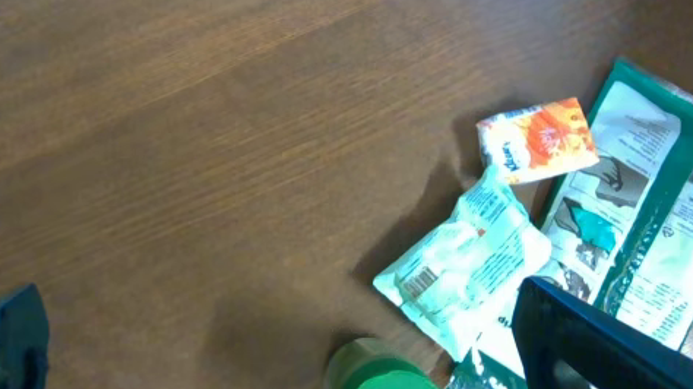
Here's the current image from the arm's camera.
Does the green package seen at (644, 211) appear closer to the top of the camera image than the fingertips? Yes.
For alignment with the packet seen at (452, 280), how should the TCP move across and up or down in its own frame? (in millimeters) Move 121 millimeters right and 167 millimeters down.
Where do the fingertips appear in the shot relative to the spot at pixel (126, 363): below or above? In the shot, the fingertips are above the spot at pixel (126, 363).
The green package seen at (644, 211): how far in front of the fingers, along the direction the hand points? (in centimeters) Approximately 23.3 centimeters.
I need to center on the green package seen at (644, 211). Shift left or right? Easy: right.
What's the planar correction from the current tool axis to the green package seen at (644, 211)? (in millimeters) Go 279 millimeters right and 137 millimeters down.
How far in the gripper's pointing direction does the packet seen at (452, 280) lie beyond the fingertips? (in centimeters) Estimated 19.1 centimeters.
